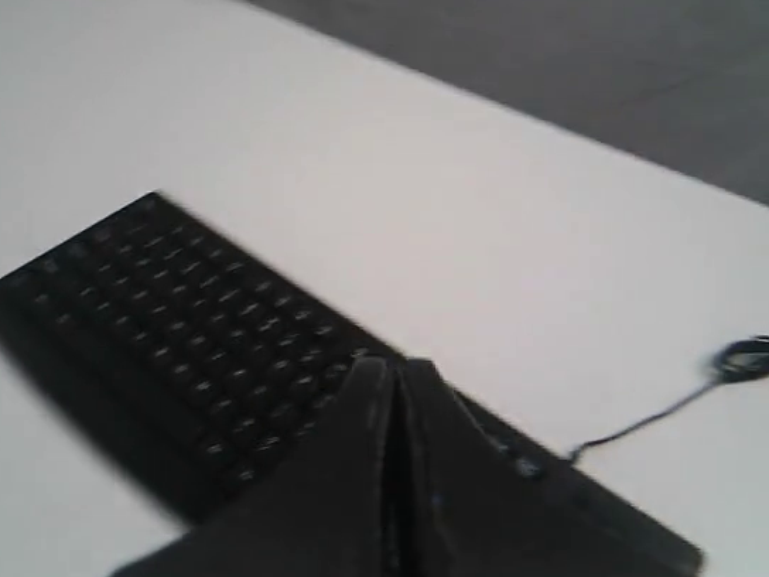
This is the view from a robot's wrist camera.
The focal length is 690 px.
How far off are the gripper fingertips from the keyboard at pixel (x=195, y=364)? 31.3 centimetres
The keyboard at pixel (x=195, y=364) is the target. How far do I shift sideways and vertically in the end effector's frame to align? 11.0 centimetres left; 13.3 centimetres down
